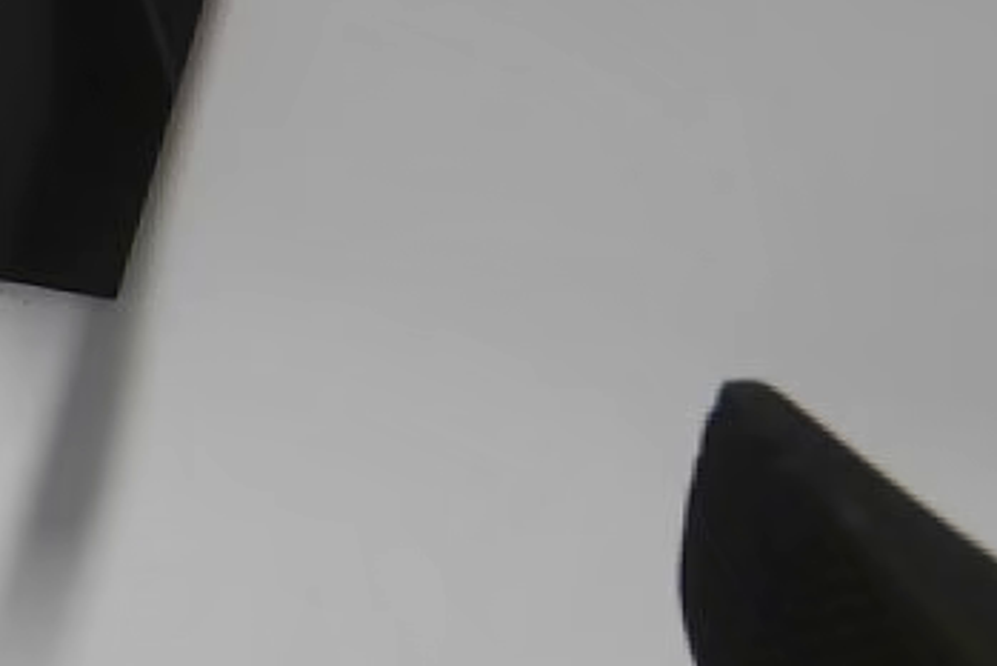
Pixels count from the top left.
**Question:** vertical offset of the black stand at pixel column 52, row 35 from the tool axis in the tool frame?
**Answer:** It's 1.5 inches down.

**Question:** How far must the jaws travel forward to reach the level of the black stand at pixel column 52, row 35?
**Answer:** That'd be 10.4 inches.

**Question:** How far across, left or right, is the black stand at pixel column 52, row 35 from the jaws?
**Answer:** 2.8 inches left, roughly.

